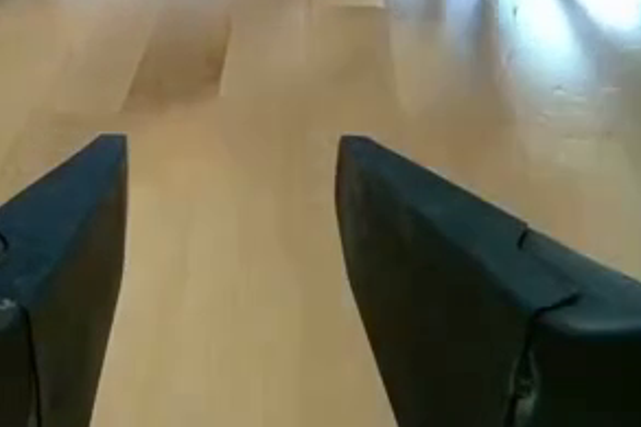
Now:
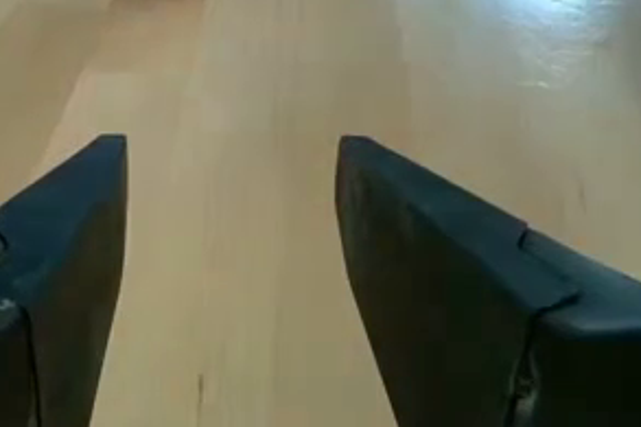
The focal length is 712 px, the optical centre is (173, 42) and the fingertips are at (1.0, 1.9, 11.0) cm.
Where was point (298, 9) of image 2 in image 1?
[305, 109]
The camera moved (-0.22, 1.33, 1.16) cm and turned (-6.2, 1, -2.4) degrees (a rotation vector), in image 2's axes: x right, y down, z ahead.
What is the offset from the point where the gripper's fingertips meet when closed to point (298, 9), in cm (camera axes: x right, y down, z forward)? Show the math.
Match in image 1: (305, 109)
Lens distortion: small
Without the rotation = (305, 109) rotated by (6.2, -1, 2.4) degrees = (290, 37)
Disparity in y = 37 - 9 = 28 px
Pixels from centre = 37 - 42 = -5 px
Depth = (focal length × move down - pixels from centre × move ahead) / disparity = (712 × 1.33 - (-5) × 1.16) / 28 = (946.96 - (-5.8)) / 28 = 952.76 / 28 = 34.0 cm
Right of the camera = (x - centre x) × depth / focal length = (298 - 173) × 34.0 / 712 = 6.0 cm
Down from the camera = (y - centre y) × depth / focal length = (9 - 42) × 34.0 / 712 = -1.6 cm
Offset = (right, down, depth) - fingertips = (6.0, -1.6, 34.0) - (1.0, 1.9, 11.0) = (5.0, -3.5, 23.0) cm
Between the fingers? no
